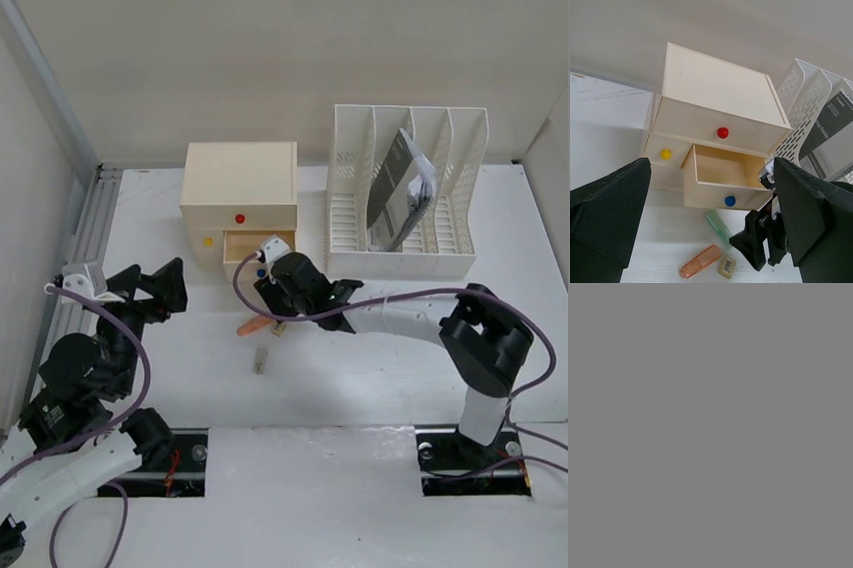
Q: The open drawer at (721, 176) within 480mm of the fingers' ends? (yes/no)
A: yes
